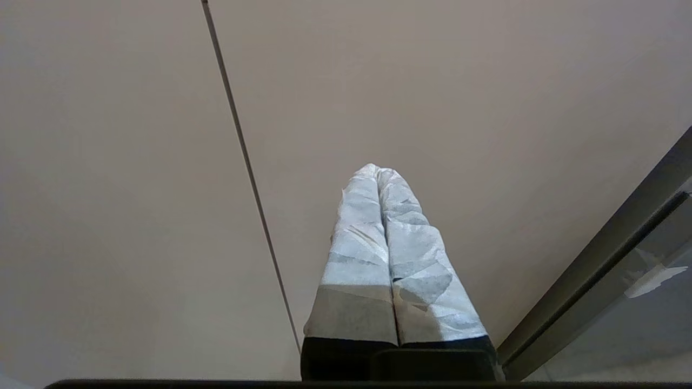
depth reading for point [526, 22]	34.6 centimeters.
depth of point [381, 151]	41.9 centimeters.
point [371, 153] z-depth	41.6 centimeters.
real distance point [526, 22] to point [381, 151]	19.5 centimeters.
